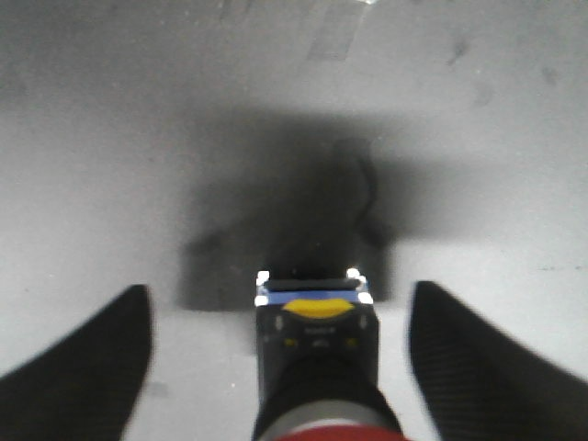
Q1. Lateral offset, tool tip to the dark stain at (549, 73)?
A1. Right: 74 mm.

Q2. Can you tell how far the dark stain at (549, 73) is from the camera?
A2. About 126 mm.

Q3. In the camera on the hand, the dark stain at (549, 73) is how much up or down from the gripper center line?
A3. Up: 59 mm.

